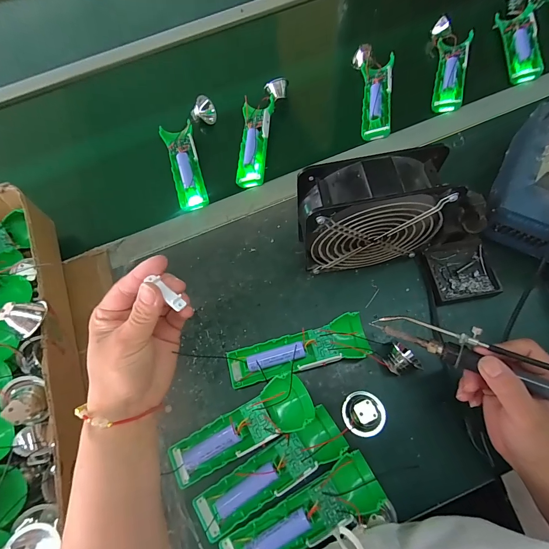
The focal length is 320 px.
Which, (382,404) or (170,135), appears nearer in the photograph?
(382,404)

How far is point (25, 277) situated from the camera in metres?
0.374

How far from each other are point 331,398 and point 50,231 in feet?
1.363

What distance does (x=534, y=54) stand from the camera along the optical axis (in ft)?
1.410

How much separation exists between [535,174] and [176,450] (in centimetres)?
48.0

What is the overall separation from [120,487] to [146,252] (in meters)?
0.291

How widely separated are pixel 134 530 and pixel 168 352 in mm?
125

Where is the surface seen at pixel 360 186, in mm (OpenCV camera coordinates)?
(78, -79, 290)

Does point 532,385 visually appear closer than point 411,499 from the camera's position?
Yes

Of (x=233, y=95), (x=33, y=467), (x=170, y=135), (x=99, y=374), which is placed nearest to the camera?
(x=99, y=374)

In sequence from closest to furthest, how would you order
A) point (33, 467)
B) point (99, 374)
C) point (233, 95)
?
point (99, 374)
point (33, 467)
point (233, 95)

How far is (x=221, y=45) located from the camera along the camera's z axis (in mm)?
846

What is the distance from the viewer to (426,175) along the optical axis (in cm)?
30.5

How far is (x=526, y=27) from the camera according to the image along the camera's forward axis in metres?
0.437

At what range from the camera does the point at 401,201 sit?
28.9 centimetres

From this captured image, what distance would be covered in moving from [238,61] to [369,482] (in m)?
0.975

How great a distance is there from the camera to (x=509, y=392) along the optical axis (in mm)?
254

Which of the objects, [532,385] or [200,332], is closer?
[532,385]

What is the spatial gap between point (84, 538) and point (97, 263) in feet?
1.045

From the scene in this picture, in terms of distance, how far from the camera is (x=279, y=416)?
32.7cm

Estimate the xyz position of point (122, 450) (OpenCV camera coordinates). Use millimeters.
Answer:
(-113, 131, 240)

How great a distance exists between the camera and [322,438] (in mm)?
344

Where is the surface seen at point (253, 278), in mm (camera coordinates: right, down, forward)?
(-27, 5, 425)
